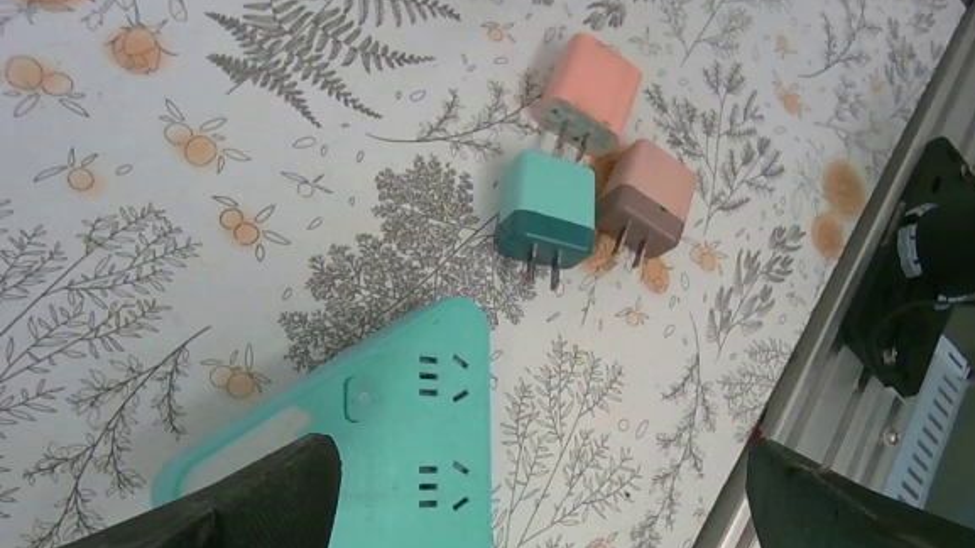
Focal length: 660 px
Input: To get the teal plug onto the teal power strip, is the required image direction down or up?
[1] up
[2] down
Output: 2
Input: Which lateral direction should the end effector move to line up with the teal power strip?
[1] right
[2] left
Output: 2
